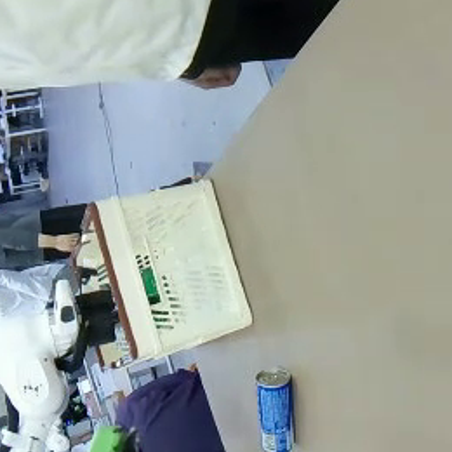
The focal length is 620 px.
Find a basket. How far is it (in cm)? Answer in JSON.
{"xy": [167, 249], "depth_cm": 97.2}
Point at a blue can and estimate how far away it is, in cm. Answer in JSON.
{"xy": [275, 385], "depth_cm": 90.5}
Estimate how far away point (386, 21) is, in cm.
57.0
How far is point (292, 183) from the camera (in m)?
0.80
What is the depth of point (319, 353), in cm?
83.5
